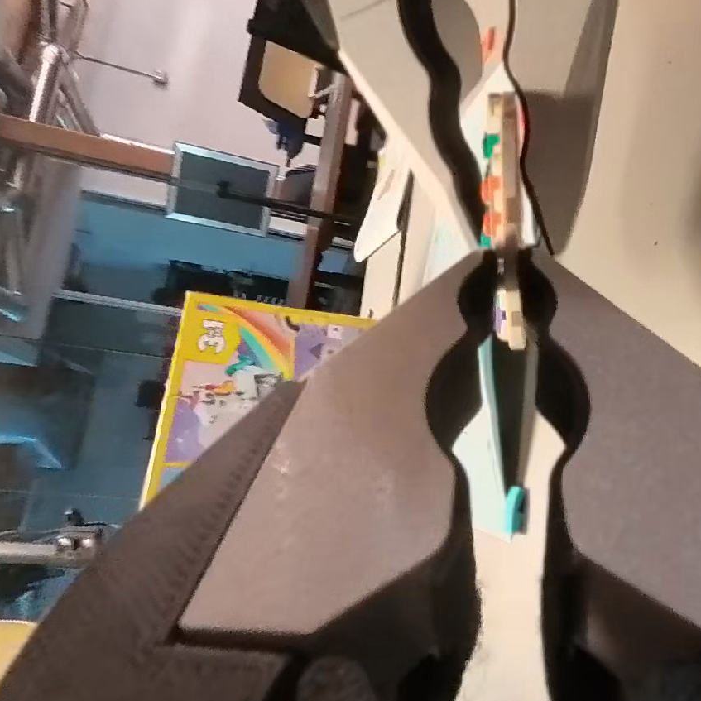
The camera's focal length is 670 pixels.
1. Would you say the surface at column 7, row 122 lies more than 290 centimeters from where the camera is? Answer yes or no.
yes
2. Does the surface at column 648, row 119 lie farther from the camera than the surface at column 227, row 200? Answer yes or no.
no
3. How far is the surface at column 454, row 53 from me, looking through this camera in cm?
about 18.5 centimeters
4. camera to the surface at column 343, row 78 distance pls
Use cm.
about 256.4 centimeters
